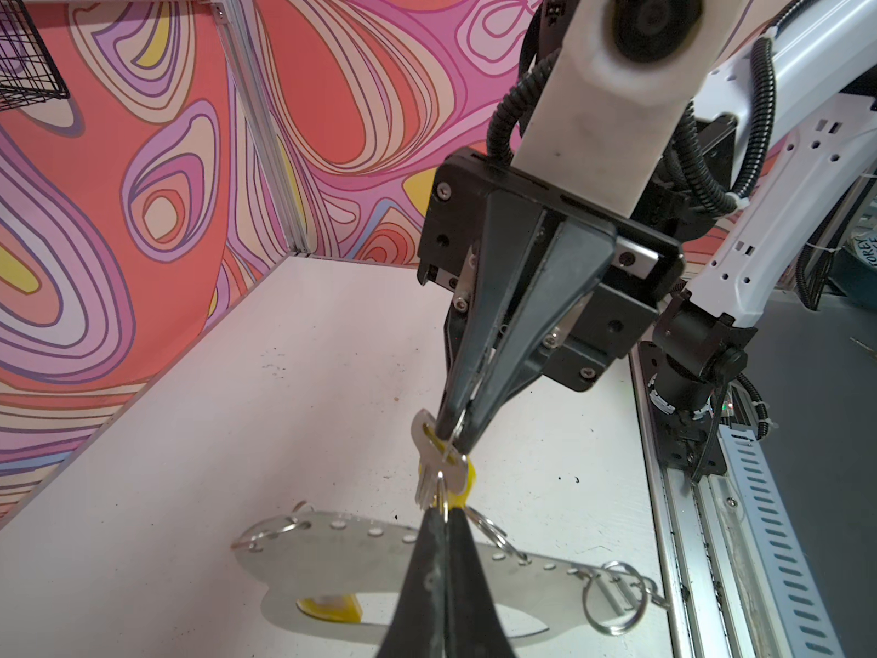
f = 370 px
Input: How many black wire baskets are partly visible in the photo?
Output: One wire basket.
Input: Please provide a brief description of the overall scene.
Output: A white and black robotic arm reaches over a white work surface, its dark gripper holding small silver and yellow items above a flat metallic piece fitted with rings. The tips of another dark gripper appear at the bottom of the view. Behind the surface are panels covered in a swirling pattern of red, pink, purple and yellow.
Input: distance from fingertips to the silver keys located at (429, 464)? Reply in plain English.
Output: Distance from the fingertips to the silver keys located at (429, 464): 2.0 centimeters.
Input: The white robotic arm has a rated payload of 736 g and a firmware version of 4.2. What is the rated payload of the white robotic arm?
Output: The rated payload of the white robotic arm is 736 g.
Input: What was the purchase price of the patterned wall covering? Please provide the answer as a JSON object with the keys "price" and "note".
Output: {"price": null, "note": "The price cannot be determined from the photo."}
